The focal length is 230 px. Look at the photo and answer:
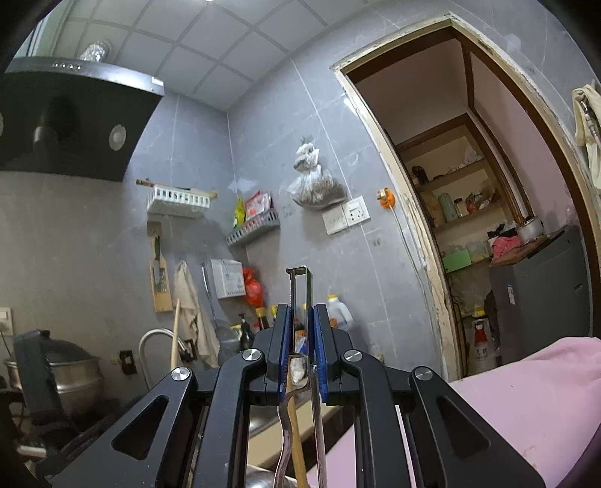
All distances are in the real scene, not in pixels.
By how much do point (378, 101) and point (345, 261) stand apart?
155.7 centimetres

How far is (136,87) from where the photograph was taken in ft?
1.199

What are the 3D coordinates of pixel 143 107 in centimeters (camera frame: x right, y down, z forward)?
(-42.9, -39.7, 44.0)

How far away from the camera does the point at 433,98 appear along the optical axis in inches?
57.73

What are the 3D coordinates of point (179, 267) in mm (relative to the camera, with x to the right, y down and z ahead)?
(-459, 67, 807)

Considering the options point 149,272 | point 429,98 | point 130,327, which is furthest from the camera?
point 429,98

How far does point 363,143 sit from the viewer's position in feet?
2.523

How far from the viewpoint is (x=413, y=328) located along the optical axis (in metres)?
0.641

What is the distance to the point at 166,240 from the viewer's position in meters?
0.803

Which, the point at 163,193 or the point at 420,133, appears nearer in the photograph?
the point at 163,193

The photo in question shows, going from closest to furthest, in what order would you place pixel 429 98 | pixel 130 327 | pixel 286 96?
pixel 130 327 → pixel 286 96 → pixel 429 98

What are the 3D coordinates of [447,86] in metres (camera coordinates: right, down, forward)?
(1.303, -1.429, 1.301)

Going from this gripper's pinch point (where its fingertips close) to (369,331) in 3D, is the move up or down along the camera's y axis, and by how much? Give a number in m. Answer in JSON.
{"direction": "down", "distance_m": 0.240}

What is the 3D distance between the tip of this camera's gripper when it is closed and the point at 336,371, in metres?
0.058

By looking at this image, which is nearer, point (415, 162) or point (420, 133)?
point (420, 133)

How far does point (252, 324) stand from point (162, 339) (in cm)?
36.2

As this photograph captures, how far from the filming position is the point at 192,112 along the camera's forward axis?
1.109m

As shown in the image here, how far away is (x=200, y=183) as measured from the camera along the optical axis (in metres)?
1.023

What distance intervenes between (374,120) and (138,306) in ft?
3.591

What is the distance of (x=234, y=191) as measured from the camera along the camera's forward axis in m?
1.187

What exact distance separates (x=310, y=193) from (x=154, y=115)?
0.948 metres

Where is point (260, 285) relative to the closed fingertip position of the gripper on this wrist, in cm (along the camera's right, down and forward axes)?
(-16.7, 11.6, 86.3)

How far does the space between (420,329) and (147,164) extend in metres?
1.237

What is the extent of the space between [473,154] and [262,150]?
1.768 meters

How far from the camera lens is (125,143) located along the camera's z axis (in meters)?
0.535

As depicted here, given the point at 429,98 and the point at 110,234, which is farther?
the point at 429,98

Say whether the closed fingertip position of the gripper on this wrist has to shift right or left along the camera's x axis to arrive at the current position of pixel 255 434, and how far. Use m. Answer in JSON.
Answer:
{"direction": "left", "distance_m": 0.086}
